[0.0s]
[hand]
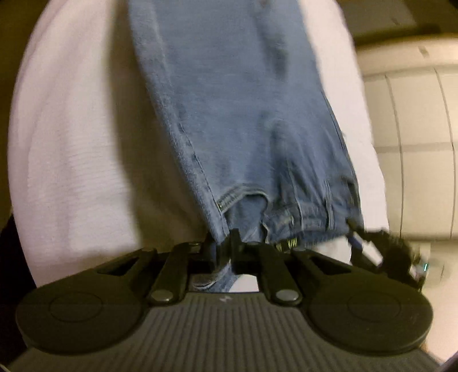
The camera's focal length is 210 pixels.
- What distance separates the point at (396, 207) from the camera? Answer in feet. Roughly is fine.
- Depth: 6 ft.
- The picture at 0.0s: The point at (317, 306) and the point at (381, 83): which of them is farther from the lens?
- The point at (381, 83) is deeper.
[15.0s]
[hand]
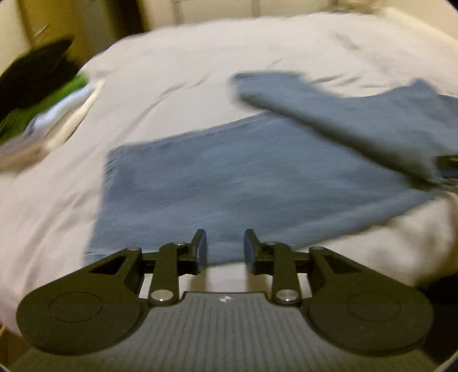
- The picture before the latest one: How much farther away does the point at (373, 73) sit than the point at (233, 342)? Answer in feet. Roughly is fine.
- The gap is 5 ft.
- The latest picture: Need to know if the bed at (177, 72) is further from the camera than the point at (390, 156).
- Yes.
